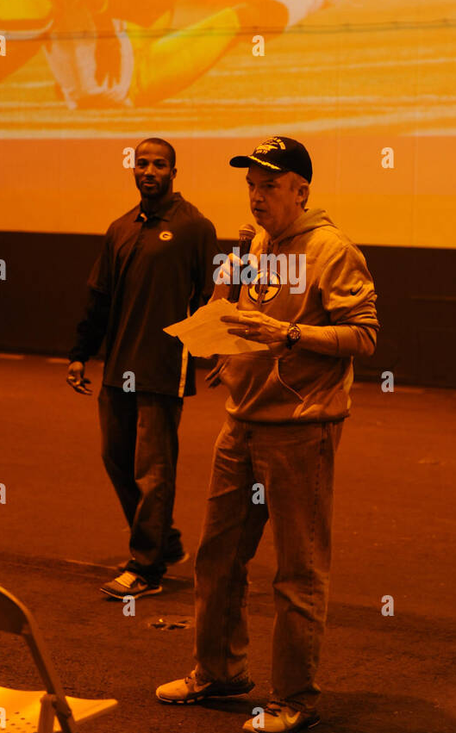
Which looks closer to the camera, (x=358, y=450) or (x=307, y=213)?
(x=307, y=213)

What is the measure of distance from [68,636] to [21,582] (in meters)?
0.86

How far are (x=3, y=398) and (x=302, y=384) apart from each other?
752 centimetres

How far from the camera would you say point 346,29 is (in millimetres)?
12657

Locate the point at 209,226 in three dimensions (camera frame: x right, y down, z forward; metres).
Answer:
(-0.09, -0.63, 6.35)

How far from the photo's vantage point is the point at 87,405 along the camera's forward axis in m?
11.4

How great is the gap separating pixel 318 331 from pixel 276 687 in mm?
1182

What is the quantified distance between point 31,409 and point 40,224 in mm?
3947

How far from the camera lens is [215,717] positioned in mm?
4727

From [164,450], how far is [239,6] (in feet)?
26.6

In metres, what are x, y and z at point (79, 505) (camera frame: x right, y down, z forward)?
(-0.83, 0.77, 7.92)

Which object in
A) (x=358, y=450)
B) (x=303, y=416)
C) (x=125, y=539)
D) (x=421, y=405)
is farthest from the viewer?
(x=421, y=405)

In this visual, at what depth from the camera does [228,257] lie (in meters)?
4.87

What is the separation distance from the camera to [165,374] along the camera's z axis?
20.0 ft

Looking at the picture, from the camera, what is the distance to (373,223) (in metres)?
12.7

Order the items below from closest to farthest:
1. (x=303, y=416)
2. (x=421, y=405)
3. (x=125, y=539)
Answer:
(x=303, y=416)
(x=125, y=539)
(x=421, y=405)

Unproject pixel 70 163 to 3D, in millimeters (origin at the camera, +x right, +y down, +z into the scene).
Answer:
(-1606, -2070, 14329)

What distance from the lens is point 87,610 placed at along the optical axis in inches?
234

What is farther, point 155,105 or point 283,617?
point 155,105

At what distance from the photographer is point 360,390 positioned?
12393mm

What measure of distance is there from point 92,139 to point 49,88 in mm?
766

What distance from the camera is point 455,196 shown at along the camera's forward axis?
482 inches

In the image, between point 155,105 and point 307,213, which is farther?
point 155,105
